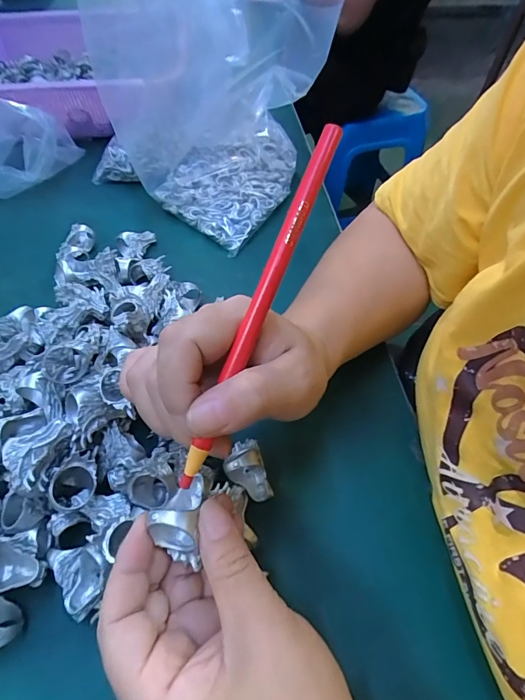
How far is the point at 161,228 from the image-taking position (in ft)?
1.335

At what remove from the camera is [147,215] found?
416 millimetres

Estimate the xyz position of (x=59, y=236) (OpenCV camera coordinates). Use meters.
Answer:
(-0.208, -0.117, 0.395)

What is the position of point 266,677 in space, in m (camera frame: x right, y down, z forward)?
(0.001, 0.114, 0.151)

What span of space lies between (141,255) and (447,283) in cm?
26.5

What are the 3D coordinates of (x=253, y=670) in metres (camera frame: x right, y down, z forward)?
(-0.004, 0.112, 0.151)

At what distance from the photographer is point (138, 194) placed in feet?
1.417

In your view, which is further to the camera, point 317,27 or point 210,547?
point 317,27

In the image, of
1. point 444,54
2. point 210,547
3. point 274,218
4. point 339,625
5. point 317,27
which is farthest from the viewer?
point 444,54

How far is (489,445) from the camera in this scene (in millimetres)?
214

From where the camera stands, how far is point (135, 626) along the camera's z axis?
16.4 cm

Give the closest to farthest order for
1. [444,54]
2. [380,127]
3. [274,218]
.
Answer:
[274,218], [380,127], [444,54]

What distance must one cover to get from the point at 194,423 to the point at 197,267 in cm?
24.8

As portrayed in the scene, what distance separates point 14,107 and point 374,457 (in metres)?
0.471

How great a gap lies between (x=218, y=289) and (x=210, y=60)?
0.633 feet

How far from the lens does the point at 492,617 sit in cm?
20.0

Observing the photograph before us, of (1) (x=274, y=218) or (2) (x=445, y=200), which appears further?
(1) (x=274, y=218)

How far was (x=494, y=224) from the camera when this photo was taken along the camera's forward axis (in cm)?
21.7

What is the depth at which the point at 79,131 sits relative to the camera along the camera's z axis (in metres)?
0.465

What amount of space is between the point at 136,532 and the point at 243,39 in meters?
0.362

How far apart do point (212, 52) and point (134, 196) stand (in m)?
0.173

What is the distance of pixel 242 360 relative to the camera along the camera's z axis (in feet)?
0.574

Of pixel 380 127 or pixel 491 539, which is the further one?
pixel 380 127
